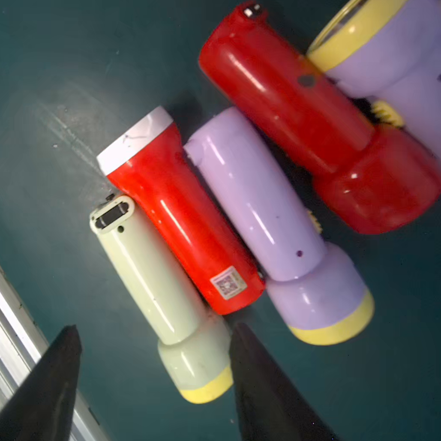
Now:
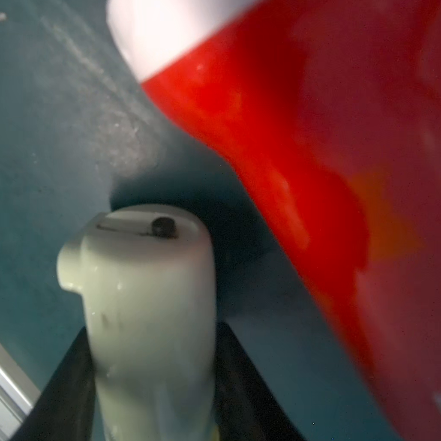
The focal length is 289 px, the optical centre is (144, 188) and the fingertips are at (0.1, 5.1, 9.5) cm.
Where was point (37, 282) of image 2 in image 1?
[59, 272]
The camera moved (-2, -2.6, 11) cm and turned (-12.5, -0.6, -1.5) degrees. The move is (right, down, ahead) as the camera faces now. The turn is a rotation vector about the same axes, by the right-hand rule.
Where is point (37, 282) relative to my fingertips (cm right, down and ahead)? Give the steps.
Same point in image 1: (59, 272)
Lens distortion: small
Corrected for the turn = (59, 272) rotated by (12.5, 0.6, 1.5) degrees = (64, 204)
Parallax in y = 204 - 282 = -78 px
Pixels from centre = 204 - 188 = 16 px
Depth = (focal length × move down - pixels from centre × move ahead) / parallax = (289 × (-2.6) - 16 × 11) / (-78) = (-751.4 - 176) / (-78) = -927.4 / (-78) = 11.9 cm
Right of the camera ≈ -4.4 cm
Down from the camera ≈ 3.6 cm
From the fingertips = (right, down, depth) - fingertips = (-4.4, 3.6, 11.9) - (0.1, 5.1, 9.5) = (-4.5, -1.5, 2.4) cm
Between the fingers? no
